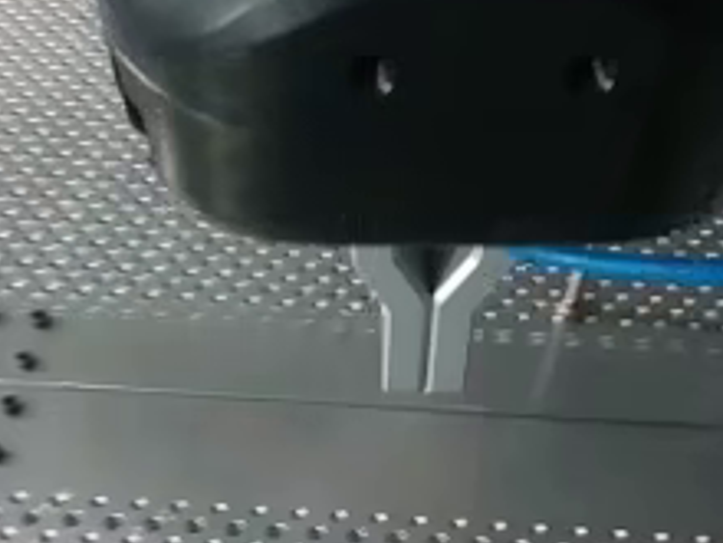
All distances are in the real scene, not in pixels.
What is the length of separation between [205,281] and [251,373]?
7.6 cm

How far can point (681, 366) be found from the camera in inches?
22.38

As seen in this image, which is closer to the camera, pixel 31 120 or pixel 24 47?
pixel 31 120

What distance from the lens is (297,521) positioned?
0.489 metres

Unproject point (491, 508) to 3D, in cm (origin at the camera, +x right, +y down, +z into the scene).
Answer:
(6.6, 11.9, 49.9)

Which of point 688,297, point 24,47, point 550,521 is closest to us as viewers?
point 550,521

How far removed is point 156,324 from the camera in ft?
1.878

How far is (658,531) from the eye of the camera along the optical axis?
495mm

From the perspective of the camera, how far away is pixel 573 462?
0.521 m

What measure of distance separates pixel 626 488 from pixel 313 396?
17.1 cm

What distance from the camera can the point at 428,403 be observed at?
544mm

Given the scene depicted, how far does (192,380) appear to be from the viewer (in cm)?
54.6

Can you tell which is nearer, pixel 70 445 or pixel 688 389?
pixel 70 445

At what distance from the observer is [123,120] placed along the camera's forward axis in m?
0.699

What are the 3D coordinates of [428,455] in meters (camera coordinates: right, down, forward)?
(0.035, 0.097, 0.519)

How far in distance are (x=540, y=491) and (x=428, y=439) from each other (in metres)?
0.064

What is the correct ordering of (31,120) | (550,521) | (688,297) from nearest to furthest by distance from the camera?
(550,521) < (688,297) < (31,120)

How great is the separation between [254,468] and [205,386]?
0.199ft

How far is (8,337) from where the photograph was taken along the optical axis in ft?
1.840

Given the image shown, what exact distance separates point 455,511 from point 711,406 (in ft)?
0.530

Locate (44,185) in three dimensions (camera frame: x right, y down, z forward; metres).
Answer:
(-0.205, -0.055, 0.649)

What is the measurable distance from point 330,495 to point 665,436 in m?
0.184

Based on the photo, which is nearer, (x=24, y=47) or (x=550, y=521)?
(x=550, y=521)
